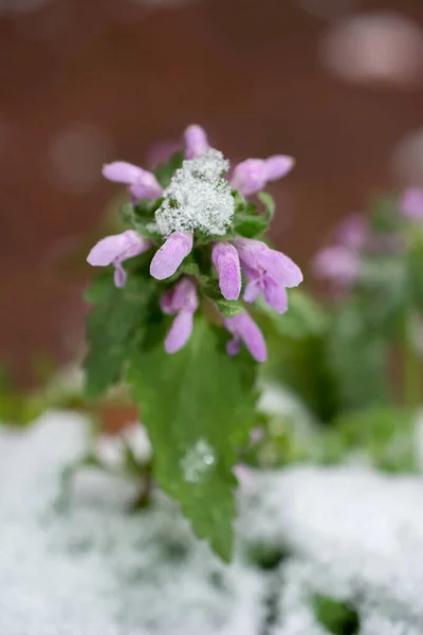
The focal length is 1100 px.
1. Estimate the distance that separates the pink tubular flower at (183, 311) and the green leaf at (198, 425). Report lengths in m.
around 0.014 meters
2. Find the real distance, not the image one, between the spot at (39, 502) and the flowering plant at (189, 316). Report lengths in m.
around 0.042 meters
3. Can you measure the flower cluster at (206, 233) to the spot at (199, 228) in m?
around 0.001 meters
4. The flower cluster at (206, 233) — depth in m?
around 0.118 meters
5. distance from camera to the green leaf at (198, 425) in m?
around 0.127 meters
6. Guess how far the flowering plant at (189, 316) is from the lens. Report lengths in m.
around 0.122 meters
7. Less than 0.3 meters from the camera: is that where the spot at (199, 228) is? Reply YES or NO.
YES
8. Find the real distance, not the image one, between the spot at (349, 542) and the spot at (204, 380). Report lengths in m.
around 0.029 meters
